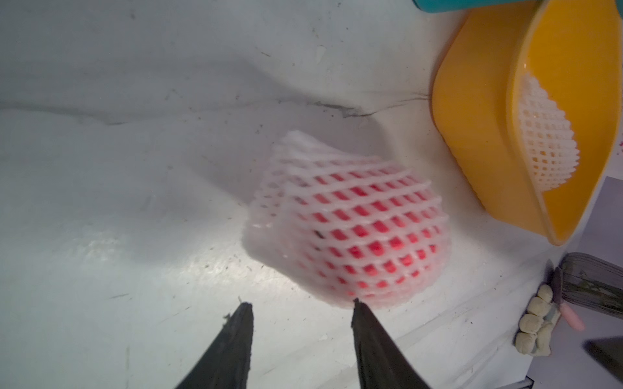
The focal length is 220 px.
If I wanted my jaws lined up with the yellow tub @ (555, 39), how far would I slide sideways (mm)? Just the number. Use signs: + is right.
+243
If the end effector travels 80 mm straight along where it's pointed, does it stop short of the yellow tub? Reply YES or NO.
YES
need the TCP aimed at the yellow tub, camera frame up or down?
up
